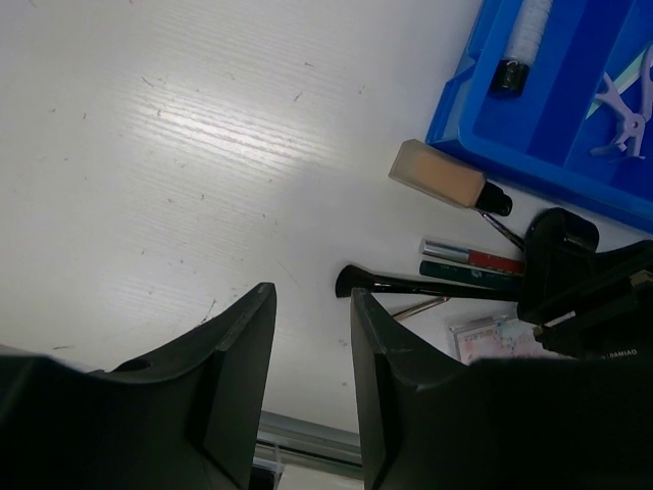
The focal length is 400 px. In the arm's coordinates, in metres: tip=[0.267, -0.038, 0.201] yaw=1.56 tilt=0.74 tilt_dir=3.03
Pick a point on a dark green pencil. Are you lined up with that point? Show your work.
Dark green pencil: at (467, 276)
Where the gripper would land if lowered vertically: (298, 235)
Error right in the picture: about 0.146 m
Error up in the picture: about -0.034 m
Picture right, in the arm's axes = (cos(yaw), sin(yaw)) = (cos(1.56), sin(1.56)) = (0.011, 1.000)
Picture up, in the arm's axes = (-sin(yaw), cos(yaw)) = (-1.000, 0.011)
Move = error right * picture right + error up * picture up = 0.146 * (0.011, 1.000) + (-0.034) * (-1.000, 0.011) = (0.036, 0.146) m
Target = tip + move = (0.267, -0.038) + (0.036, 0.146) = (0.303, 0.108) m
Length of the move = sqrt(0.036^2 + 0.146^2) = 0.150 m
Lined up (within 0.02 m)? 0.150 >= 0.02, so no
